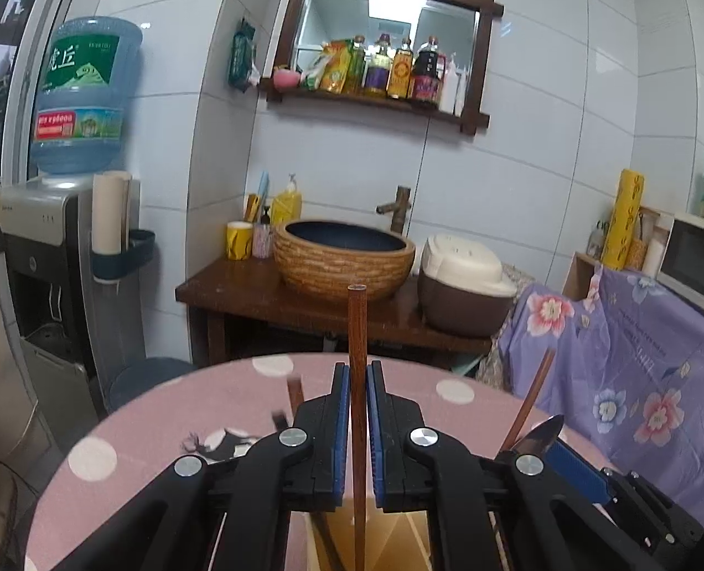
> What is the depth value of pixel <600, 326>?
Approx. 79.9 cm.
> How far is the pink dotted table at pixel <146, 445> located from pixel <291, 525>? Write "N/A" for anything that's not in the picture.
Approx. 20.3 cm.
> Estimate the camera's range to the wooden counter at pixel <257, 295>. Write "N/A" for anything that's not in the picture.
Approx. 80.7 cm.
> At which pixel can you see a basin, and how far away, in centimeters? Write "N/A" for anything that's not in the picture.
<344, 257>, 75.0 cm
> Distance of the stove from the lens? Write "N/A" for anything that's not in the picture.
N/A
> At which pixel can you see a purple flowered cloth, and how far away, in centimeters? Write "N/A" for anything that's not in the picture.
<634, 356>, 71.0 cm
